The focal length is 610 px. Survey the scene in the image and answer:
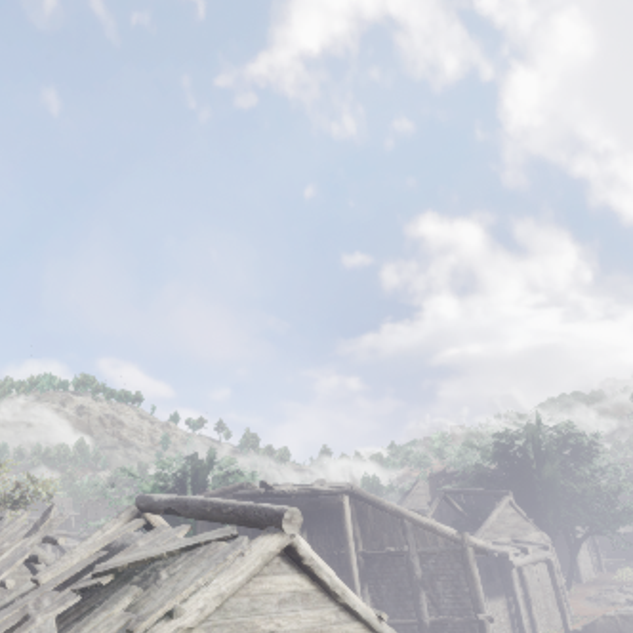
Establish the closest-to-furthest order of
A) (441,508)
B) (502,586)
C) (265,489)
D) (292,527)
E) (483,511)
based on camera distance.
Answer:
(292,527) → (265,489) → (502,586) → (483,511) → (441,508)

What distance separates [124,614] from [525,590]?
35.2 m

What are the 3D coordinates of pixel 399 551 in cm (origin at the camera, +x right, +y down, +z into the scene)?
(356, 1107, 2757)

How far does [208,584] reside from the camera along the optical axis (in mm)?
8727

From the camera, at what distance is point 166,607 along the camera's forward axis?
814 centimetres

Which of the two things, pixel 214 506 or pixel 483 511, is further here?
pixel 483 511

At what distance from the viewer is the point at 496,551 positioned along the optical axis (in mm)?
34280

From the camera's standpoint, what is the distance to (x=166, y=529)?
11.1 m

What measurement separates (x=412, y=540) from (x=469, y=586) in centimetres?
294

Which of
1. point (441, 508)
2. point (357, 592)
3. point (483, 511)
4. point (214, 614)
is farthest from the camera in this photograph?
point (441, 508)

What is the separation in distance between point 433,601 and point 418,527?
316 centimetres

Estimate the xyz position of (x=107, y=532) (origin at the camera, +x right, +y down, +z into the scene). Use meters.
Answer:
(-4.55, 4.85, 12.38)

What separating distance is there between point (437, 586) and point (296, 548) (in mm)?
19567

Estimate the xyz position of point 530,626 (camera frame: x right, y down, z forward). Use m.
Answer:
(12.40, 18.91, 36.78)

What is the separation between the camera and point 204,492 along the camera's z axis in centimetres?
2752

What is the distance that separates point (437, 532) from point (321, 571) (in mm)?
18938

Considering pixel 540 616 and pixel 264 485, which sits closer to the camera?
pixel 264 485

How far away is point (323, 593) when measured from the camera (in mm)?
10593

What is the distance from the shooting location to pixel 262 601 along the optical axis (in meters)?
9.48

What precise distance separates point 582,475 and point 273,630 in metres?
43.6

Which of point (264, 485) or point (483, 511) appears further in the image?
point (483, 511)

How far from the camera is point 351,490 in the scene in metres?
28.7

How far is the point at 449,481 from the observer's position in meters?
61.2
